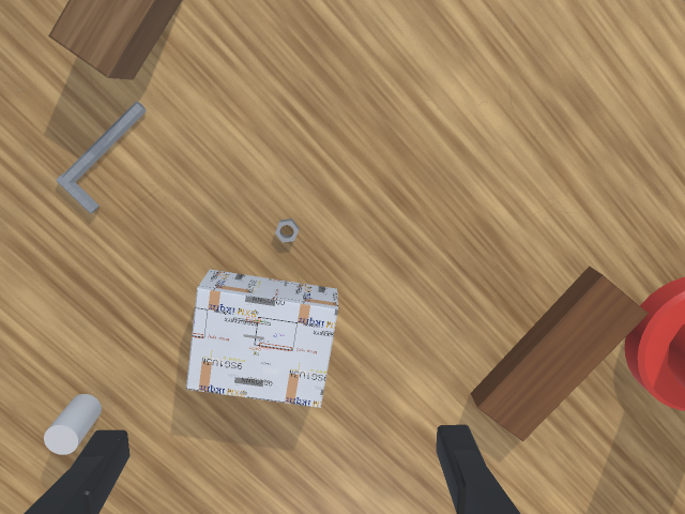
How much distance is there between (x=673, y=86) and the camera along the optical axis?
1.140 ft

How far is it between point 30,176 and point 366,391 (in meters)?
0.251

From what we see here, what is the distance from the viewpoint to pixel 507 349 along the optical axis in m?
0.390

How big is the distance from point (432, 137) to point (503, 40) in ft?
0.221

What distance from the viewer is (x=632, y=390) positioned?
1.316ft

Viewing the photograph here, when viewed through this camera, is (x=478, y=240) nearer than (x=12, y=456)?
Yes

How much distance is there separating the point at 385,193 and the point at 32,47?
0.220 meters

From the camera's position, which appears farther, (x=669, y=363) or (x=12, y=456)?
(x=12, y=456)

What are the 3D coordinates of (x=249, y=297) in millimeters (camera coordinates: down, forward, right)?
(23, 335, -53)

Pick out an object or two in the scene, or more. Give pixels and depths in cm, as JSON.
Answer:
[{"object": "box", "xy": [261, 338], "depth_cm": 34.2}, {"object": "hex key", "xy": [95, 154], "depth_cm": 34.2}, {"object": "cylinder", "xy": [73, 424], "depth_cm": 35.9}, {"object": "nut", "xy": [284, 237], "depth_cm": 36.0}, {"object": "block", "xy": [112, 32], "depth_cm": 29.1}]

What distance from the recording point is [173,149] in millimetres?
350

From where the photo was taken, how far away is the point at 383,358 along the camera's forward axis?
0.390m

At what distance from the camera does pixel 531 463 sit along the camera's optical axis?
415 mm

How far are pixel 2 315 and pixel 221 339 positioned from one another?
151mm

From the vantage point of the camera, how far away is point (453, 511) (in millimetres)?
424

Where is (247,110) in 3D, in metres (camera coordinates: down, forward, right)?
(-0.086, 0.345, -0.056)

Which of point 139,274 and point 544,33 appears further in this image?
point 139,274

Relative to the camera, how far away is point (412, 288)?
1.237 feet
